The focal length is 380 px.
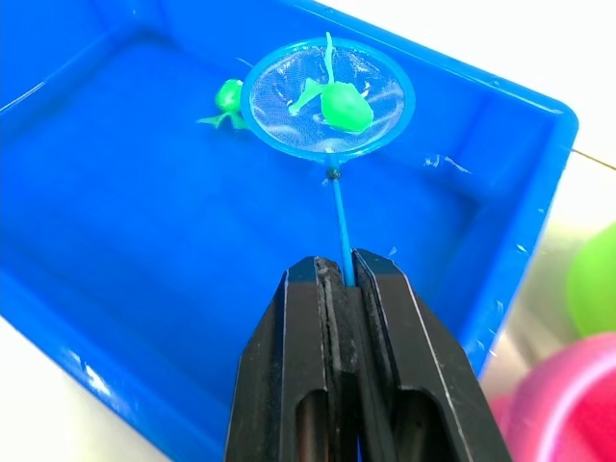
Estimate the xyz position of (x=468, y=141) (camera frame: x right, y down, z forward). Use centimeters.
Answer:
(8.9, -4.8, 20.7)

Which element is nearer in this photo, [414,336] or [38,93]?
[414,336]

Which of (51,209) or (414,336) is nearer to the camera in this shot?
(414,336)

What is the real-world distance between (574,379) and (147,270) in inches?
7.39

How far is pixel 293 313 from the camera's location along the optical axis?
0.07m

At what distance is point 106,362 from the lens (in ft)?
0.37

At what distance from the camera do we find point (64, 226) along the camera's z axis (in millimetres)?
209

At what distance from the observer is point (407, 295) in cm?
6.8

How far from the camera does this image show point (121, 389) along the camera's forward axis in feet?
0.35

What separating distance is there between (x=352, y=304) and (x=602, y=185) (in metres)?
0.24

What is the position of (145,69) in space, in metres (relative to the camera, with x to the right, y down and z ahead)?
(-0.115, -0.114, 0.267)

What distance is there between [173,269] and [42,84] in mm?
169

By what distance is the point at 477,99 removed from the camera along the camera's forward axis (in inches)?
7.40

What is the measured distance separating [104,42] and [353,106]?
0.21 metres

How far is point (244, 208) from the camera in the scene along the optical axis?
21.8 cm

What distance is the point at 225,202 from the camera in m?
0.22

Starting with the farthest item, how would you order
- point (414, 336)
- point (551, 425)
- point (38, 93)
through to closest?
1. point (38, 93)
2. point (551, 425)
3. point (414, 336)

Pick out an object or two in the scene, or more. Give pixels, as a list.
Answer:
- net (327,93)
